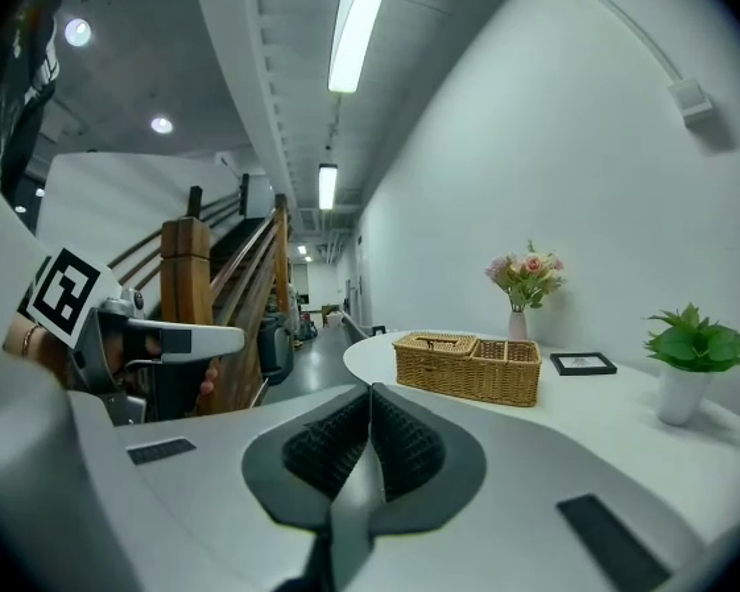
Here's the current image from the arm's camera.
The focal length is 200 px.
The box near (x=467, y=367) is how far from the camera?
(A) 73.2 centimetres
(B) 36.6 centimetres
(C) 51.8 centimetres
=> B
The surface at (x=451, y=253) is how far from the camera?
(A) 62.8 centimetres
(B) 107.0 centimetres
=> B
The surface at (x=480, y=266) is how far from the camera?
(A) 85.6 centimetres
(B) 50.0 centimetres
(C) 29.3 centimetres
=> A
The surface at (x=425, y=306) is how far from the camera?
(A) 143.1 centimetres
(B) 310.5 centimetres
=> A
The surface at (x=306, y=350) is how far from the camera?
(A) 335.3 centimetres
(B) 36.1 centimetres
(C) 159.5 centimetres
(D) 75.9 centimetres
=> A
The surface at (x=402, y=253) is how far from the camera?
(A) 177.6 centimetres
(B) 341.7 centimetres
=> A
